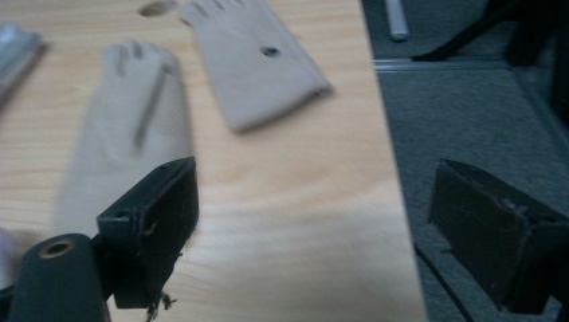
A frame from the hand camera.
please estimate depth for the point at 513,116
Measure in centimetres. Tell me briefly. Seen from the camera, the point at 513,116 lies at a depth of 96.0 centimetres.
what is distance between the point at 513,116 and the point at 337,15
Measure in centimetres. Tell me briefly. The straight-line distance between the point at 513,116 and the point at 337,15 is 95.8 centimetres.
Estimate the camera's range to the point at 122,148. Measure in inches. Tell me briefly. From the lens, the point at 122,148 is about 8.8 inches away.
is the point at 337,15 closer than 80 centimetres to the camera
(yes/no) yes
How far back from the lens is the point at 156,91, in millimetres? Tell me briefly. The camera sees the point at 156,91 at a depth of 237 millimetres.
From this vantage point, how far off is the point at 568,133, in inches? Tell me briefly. The z-distance from the camera to the point at 568,133 is 34.1 inches.
